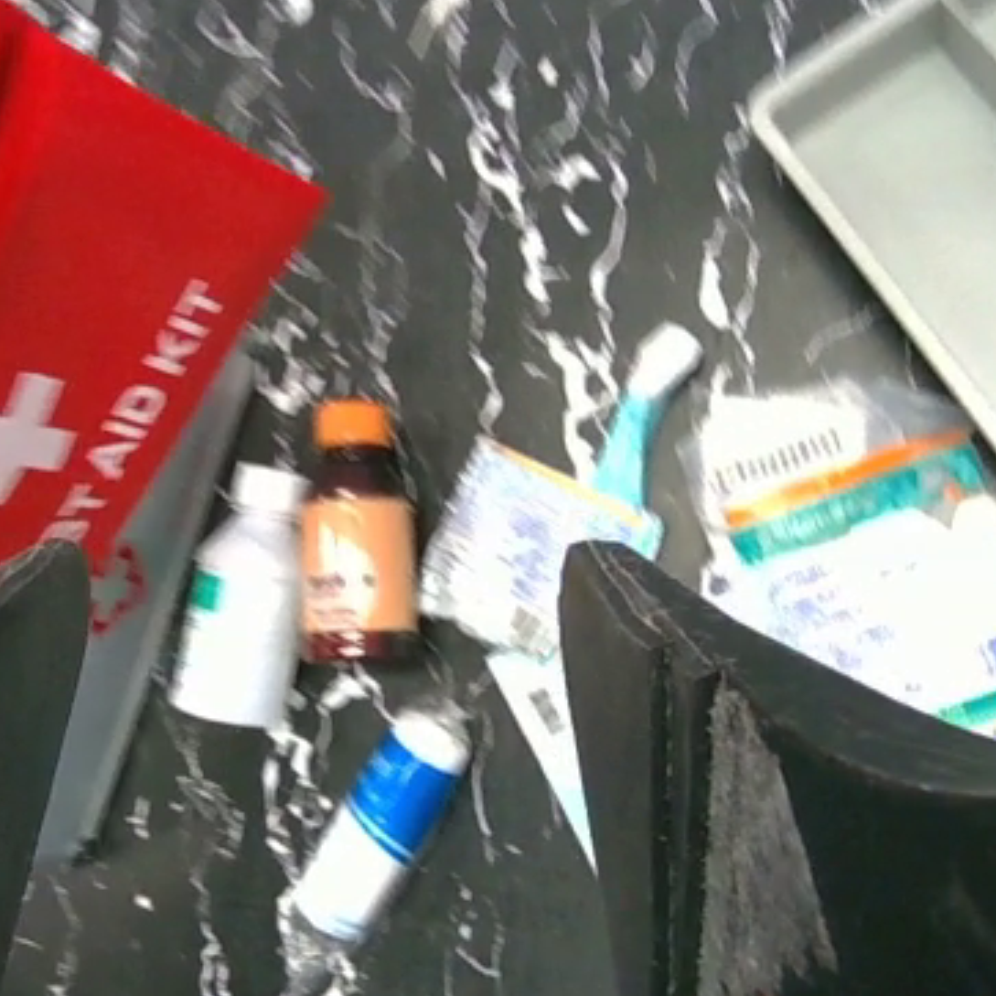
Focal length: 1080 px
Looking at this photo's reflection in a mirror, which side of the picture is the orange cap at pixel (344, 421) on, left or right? Right.
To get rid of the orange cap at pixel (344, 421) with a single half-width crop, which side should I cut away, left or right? Left.
